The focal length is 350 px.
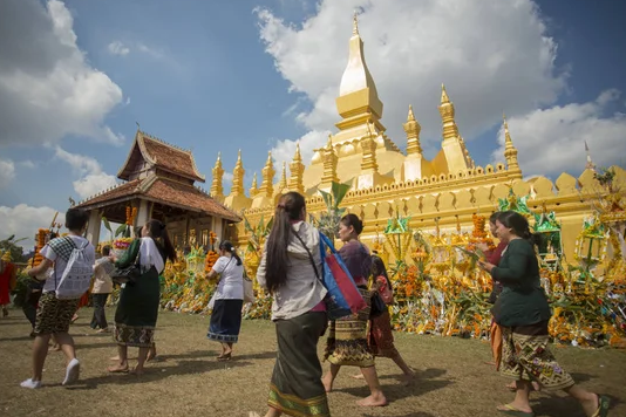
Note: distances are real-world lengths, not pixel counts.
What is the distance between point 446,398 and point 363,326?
99 centimetres

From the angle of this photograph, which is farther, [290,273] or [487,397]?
[487,397]

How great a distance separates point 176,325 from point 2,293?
4.82 metres

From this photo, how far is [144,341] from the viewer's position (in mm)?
3745

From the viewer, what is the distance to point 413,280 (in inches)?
282

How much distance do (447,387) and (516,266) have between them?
5.15ft

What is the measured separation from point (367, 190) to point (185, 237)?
1059 cm

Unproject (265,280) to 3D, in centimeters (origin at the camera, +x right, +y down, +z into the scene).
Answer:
(-30, 46, 222)

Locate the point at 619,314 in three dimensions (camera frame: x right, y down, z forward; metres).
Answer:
(4.84, 1.68, 5.77)

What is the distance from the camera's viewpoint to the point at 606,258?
7237mm

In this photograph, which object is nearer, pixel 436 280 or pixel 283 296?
pixel 283 296

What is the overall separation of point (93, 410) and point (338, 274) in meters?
2.17

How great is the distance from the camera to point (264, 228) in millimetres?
9728

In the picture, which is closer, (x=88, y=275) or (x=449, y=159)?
(x=88, y=275)

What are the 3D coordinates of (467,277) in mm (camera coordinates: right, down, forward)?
(3015, 1347, 7028)

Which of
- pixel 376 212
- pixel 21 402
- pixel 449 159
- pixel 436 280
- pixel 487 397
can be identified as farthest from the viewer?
pixel 449 159

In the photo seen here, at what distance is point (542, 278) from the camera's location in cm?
614

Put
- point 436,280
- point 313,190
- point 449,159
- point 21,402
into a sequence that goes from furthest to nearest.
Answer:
point 313,190 → point 449,159 → point 436,280 → point 21,402

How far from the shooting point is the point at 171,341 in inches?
223

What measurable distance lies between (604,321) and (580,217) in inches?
221

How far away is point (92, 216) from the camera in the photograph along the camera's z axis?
17.6 m

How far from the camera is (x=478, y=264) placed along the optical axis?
2986mm

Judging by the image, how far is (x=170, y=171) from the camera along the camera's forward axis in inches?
727
